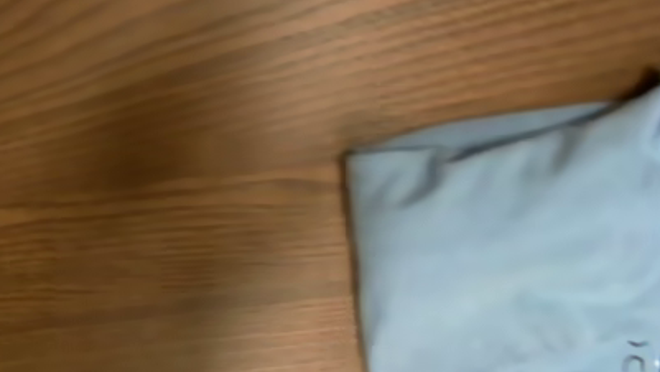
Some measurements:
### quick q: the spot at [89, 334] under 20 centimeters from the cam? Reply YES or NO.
NO

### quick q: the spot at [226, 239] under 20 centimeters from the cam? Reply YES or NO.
NO

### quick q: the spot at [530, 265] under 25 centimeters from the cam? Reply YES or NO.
NO

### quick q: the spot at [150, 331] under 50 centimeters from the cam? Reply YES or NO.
YES

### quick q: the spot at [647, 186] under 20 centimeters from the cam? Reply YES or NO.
NO

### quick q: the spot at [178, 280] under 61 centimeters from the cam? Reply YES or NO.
YES

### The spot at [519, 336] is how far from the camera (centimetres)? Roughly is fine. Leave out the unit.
35

